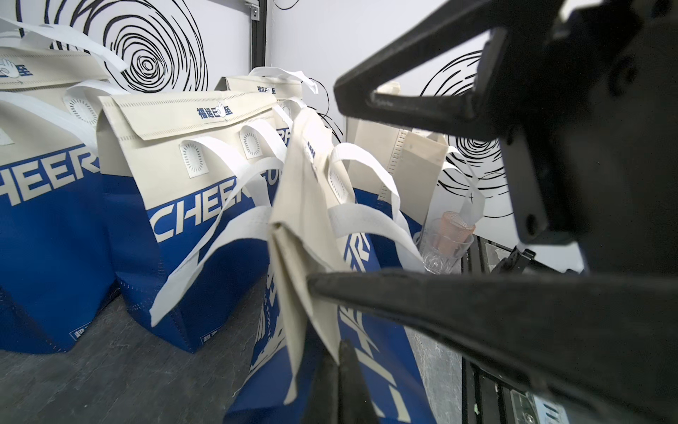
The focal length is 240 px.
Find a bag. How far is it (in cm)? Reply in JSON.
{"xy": [182, 143], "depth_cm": 22.3}
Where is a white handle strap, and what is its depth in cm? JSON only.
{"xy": [55, 112], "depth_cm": 21.1}
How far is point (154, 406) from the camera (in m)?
0.245
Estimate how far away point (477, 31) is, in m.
0.076
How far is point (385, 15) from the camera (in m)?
0.567
